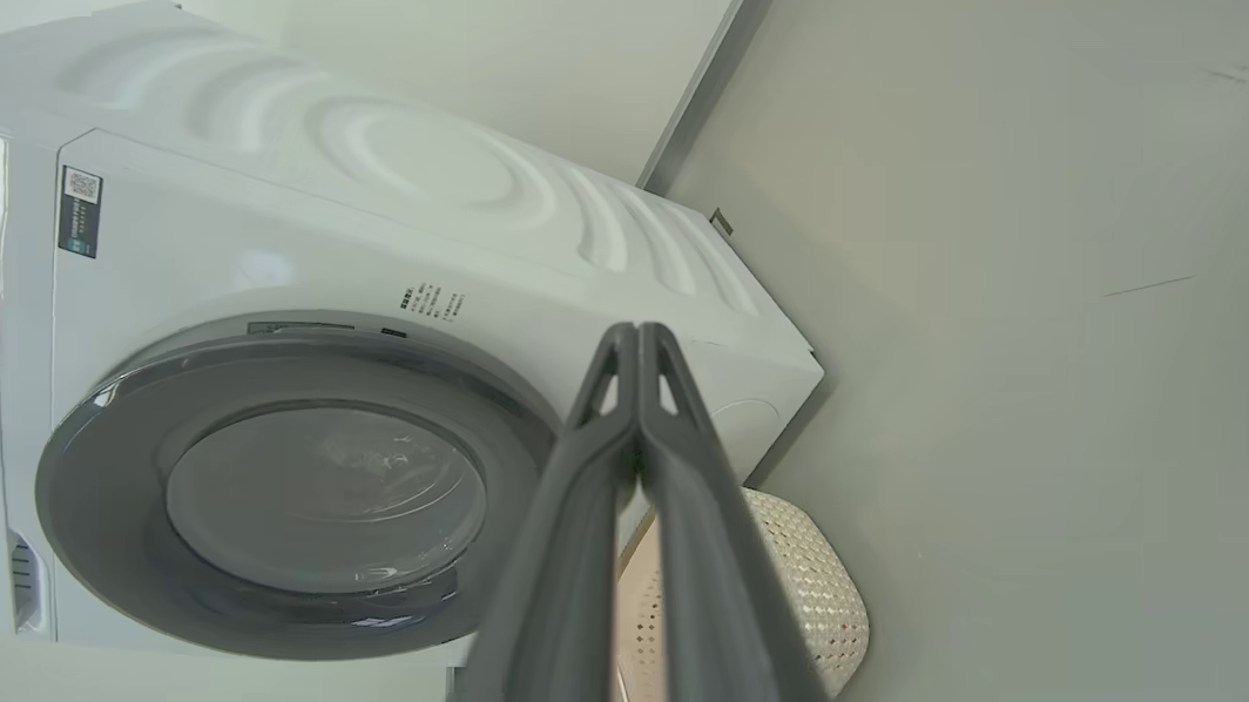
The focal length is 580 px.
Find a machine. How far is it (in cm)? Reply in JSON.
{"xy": [393, 161], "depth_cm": 55.3}
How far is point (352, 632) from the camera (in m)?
0.579
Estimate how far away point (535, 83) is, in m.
0.993
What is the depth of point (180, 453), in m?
0.462
